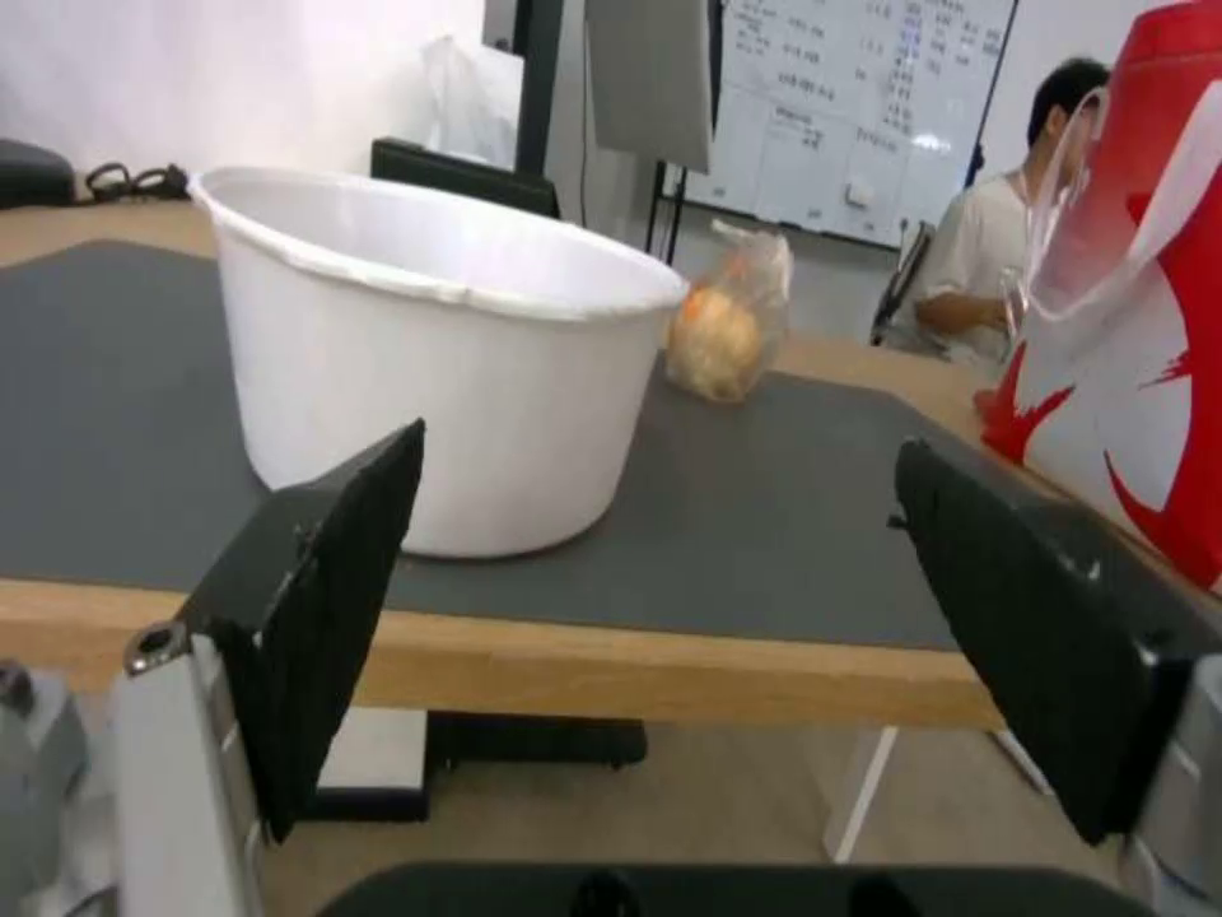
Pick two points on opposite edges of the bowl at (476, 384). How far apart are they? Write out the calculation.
True size ≈ 18.4 cm
Edge pixels: (227, 323), (636, 423)
Size in pixels = √((636 − 227)² + (423 − 323)²) = 421 px
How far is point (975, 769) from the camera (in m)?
1.530
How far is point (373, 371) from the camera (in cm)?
23.2
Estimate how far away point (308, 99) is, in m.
0.753
